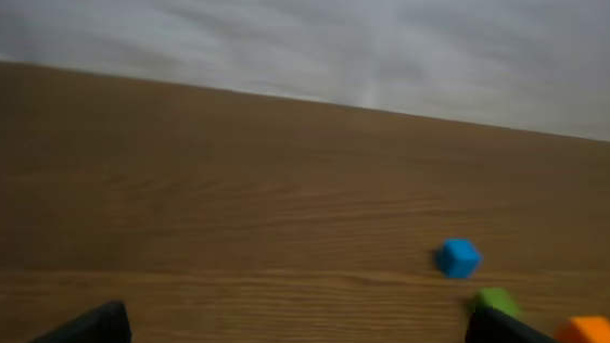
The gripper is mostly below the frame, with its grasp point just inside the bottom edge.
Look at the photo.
TCP centering move for the orange cube at pixel (589, 334) (cm; count right and down as positive) ... [+17.6, +9.7]
side shift to align with the green cube at pixel (493, 297) (cm; positive means right) ... +15.6
the blue cube at pixel (459, 258) lateral displacement from the gripper axis (cm; positive means right) ... +14.0
the blue cube at pixel (459, 258) along-axis offset from the fingertips (cm) ... 20.2
